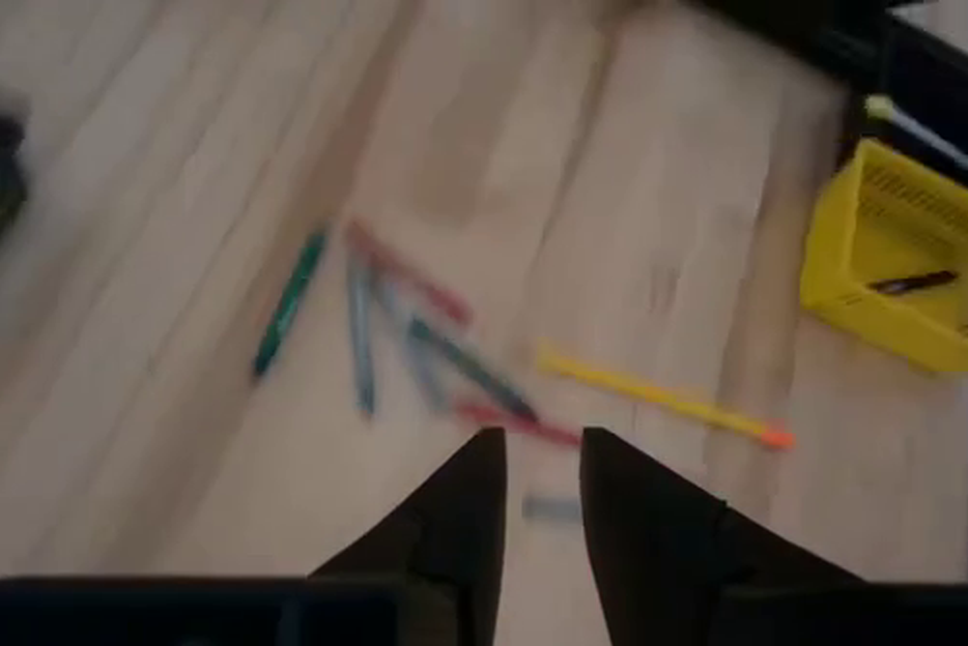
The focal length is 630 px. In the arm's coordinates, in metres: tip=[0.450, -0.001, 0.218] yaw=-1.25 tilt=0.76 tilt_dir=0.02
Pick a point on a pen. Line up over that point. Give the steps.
Pen: at (317, 242)
Where the gripper would land: (399, 549)
Offset right in the image ~ -0.053 m
Offset up in the image ~ 0.158 m
Image right, in the arm's axes = (cos(yaw), sin(yaw)) = (cos(-1.25), sin(-1.25)) = (0.315, -0.949)
Image up, in the arm's axes = (-sin(yaw), cos(yaw)) = (0.949, 0.315)
Move = offset right * image right + offset up * image up = -0.053 * (0.315, -0.949) + 0.158 * (0.949, 0.315) = (0.133, 0.100) m
Goal = tip + move = (0.450, -0.001) + (0.133, 0.100) = (0.583, 0.099) m
Distance to move = sqrt(0.133**2 + 0.100**2) = 0.166 m
Lined up to begin with (within 0.02 m)? 0.166 >= 0.02, so no
